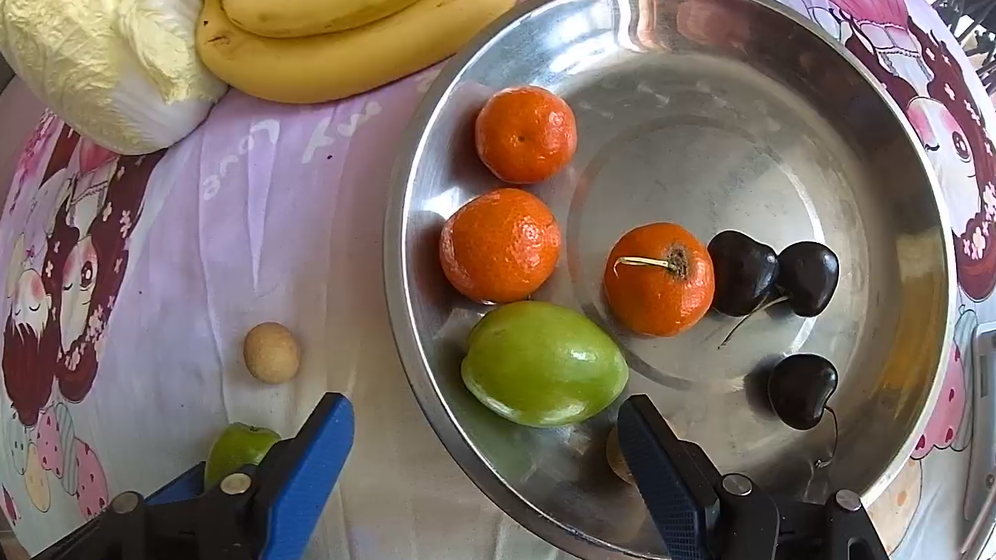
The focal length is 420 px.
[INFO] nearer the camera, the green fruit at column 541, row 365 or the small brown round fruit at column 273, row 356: The green fruit
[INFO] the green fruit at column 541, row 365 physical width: 2.0 in
